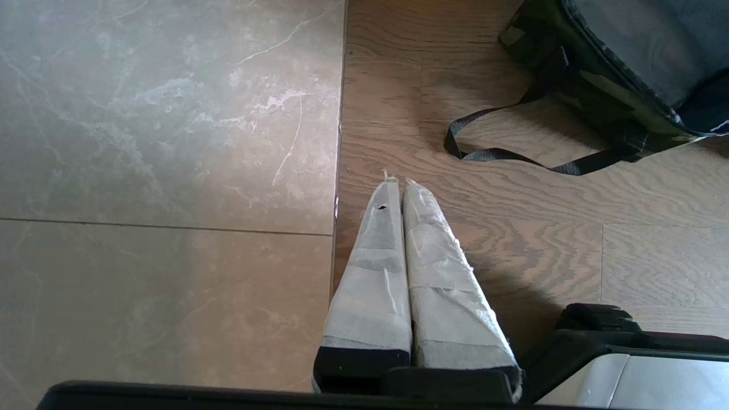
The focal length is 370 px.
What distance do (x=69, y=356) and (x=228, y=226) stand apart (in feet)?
1.119

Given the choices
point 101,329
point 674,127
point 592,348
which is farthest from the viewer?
point 101,329

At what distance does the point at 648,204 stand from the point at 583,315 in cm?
23.7

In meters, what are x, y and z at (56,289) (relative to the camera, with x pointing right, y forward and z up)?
(-0.520, 0.602, -0.131)

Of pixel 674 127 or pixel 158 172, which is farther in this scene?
pixel 158 172

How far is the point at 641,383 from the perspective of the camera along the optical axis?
0.347 meters

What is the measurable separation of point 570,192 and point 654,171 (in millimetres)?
144

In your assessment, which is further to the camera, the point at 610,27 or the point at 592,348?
the point at 610,27

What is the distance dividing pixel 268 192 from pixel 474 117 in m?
0.353

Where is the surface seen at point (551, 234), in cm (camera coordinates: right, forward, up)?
(30.2, 60.7, -3.9)

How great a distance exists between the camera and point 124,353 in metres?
0.592

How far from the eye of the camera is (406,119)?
24.15 inches

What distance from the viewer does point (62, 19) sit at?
61.1 centimetres

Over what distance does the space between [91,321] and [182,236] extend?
208 mm

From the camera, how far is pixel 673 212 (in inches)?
23.94

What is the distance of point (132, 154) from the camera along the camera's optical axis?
60.1 cm

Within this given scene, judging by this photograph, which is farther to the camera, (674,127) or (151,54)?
(151,54)

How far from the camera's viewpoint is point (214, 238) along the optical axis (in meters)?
0.595

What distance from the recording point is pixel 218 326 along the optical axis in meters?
0.588

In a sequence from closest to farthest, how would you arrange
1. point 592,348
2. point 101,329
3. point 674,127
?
point 592,348, point 674,127, point 101,329

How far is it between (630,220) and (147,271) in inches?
31.50

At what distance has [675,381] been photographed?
34.7cm

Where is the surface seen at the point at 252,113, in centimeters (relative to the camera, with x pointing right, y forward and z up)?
(-19.4, 60.8, 16.1)
